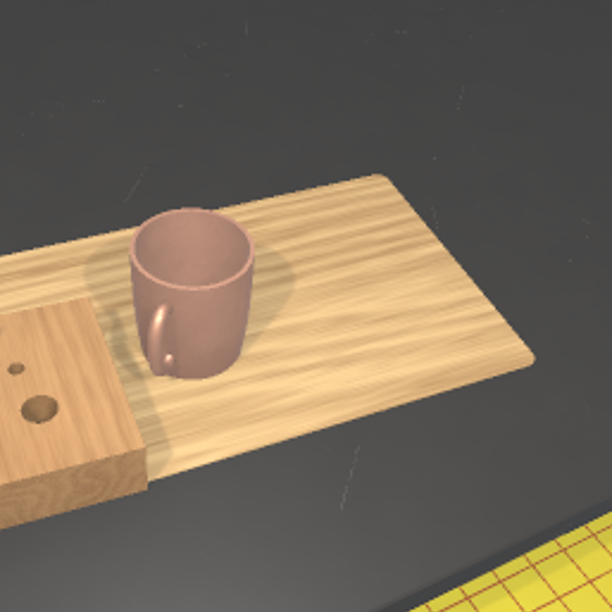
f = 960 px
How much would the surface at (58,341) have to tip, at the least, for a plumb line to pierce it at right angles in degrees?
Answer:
Approximately 0°
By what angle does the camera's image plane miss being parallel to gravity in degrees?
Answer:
Approximately 43°
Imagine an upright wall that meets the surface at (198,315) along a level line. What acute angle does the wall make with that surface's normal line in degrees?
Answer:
Approximately 89°
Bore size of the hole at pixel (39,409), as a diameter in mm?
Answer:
Approximately 25 millimeters
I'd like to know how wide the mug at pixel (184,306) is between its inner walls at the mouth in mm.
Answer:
Approximately 83 millimeters
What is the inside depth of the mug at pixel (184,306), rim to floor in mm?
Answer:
Approximately 92 millimeters
